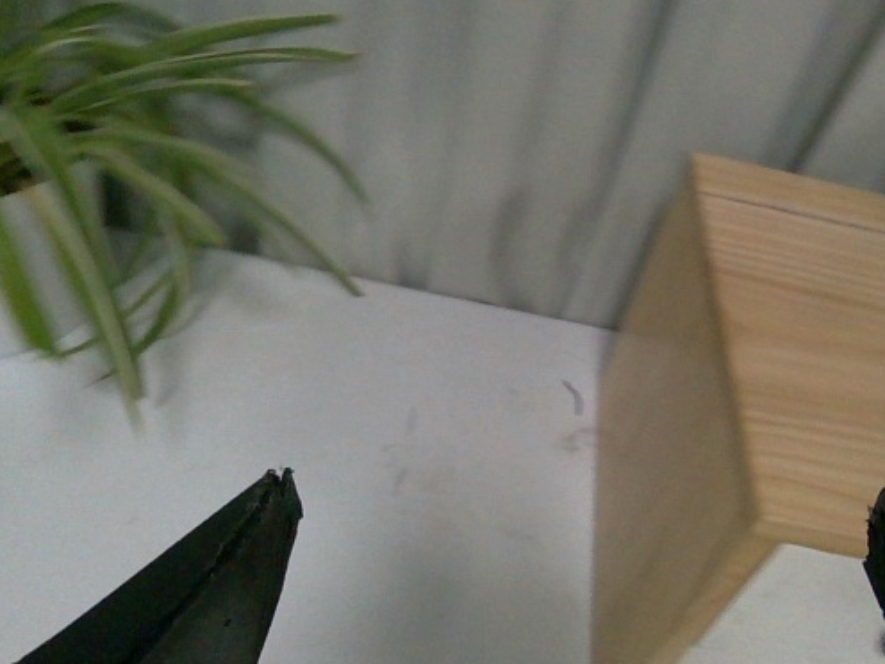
If the hand keeps moving straight where it points, how far until the fingertips are level with the potted green plant? (Unit: millimeters) Tell me briefly.
Approx. 287 millimetres.

Does the potted green plant lie on the left-hand or right-hand side of the gripper? Tell me briefly.
Easy: left.

